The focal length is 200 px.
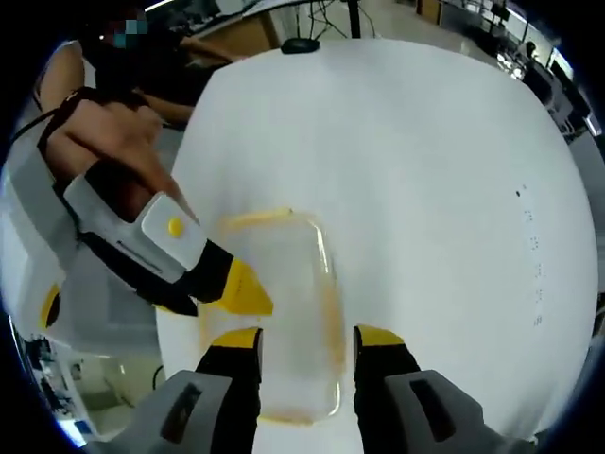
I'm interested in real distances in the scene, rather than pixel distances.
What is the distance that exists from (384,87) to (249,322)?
16.10 inches

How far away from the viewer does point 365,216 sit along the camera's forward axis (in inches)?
8.33

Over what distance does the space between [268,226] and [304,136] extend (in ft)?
0.440

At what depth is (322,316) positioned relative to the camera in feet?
0.637

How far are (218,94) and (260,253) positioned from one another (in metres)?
0.383

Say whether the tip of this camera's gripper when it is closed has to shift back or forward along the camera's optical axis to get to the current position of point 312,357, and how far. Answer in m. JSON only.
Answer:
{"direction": "forward", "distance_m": 0.057}

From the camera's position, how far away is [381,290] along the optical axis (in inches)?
7.45

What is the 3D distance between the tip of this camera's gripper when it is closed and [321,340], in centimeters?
8.3

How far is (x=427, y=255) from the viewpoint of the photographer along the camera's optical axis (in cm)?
18.7

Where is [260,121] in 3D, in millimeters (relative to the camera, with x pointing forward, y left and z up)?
(281, 71, 178)

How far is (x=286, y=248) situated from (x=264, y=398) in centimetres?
19.1

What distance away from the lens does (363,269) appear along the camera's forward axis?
0.199 metres

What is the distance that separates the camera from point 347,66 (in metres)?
0.291

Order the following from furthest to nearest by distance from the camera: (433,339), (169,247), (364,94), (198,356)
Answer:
1. (364,94)
2. (198,356)
3. (433,339)
4. (169,247)

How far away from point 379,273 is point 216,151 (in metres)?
0.292

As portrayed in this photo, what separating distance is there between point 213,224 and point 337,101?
261 mm

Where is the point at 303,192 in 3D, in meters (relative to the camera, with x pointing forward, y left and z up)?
(0.232, 0.001, 0.047)

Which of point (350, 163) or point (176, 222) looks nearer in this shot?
point (176, 222)

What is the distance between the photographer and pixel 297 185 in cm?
23.6

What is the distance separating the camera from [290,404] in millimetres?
171

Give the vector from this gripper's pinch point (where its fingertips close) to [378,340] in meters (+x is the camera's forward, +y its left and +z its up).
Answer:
(-0.045, -0.025, 0.003)

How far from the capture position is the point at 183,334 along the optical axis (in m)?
0.217

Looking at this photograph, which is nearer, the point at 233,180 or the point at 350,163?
the point at 350,163

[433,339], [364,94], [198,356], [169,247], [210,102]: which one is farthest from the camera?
[210,102]

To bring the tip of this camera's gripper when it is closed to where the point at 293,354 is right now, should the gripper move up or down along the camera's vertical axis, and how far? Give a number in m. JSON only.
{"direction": "down", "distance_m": 0.076}

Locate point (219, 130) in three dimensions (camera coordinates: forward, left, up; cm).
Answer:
(29.7, 14.9, 17.8)

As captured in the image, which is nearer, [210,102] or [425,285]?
[425,285]
